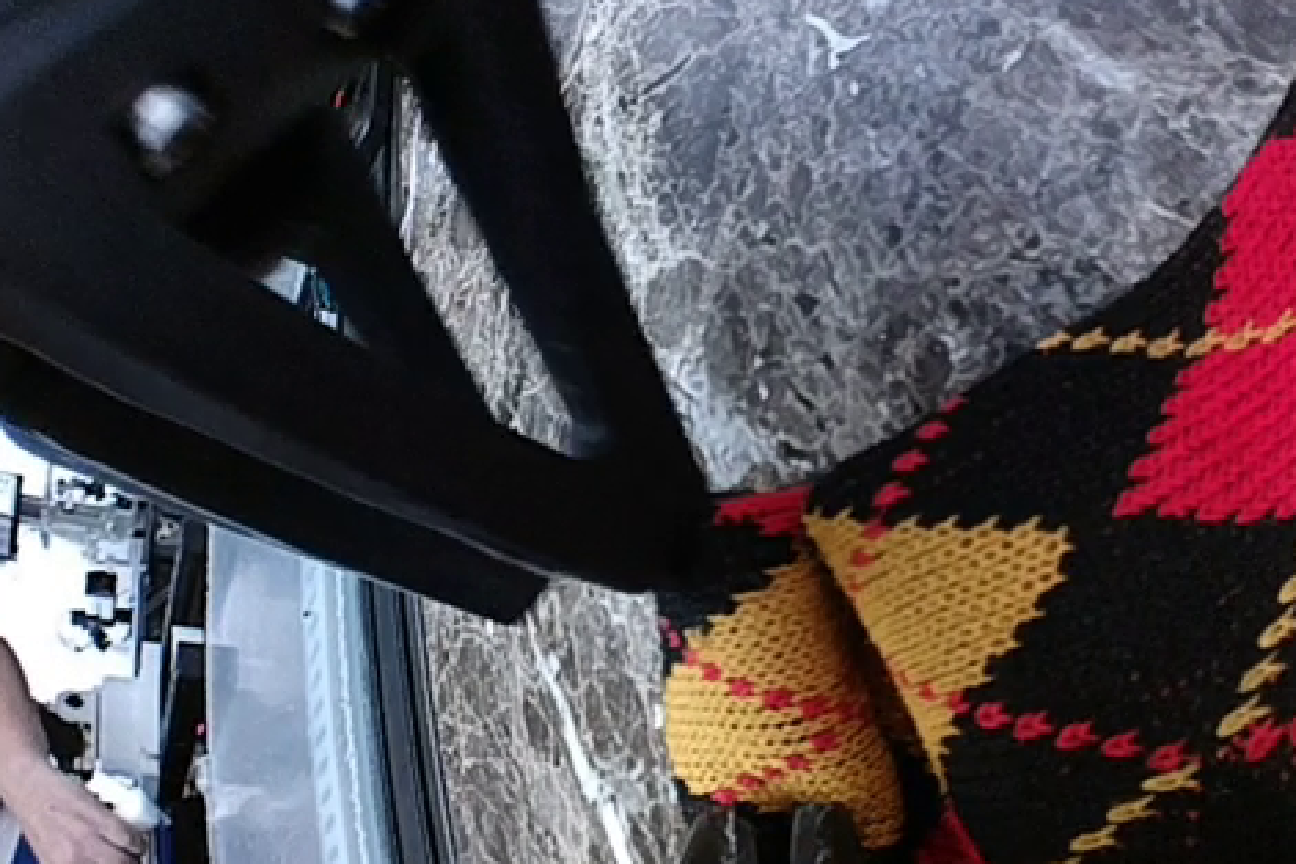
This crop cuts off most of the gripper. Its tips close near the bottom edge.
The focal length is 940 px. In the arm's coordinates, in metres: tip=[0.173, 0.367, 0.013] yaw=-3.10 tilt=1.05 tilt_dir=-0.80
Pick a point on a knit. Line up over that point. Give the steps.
Knit: at (1223, 672)
Going straight down, the gripper lands at: (861, 833)
Gap right in the picture ~ 0.051 m
Gap up in the picture ~ 0.020 m
Picture right, in the arm's axes = (cos(yaw), sin(yaw)) = (cos(-3.10), sin(-3.10)) = (-0.999, -0.042)
Picture up, in the arm's axes = (-sin(yaw), cos(yaw)) = (0.042, -0.999)
Move = gap right * picture right + gap up * picture up = 0.051 * (-0.999, -0.042) + 0.020 * (0.042, -0.999) = (-0.050, -0.022) m
New position = tip + move = (0.173, 0.367) + (-0.050, -0.022) = (0.123, 0.345) m
Distance to move = sqrt((-0.050)**2 + (-0.022)**2) = 0.055 m
Lined up before the move (within 0.02 m)? 0.055 >= 0.02, so no
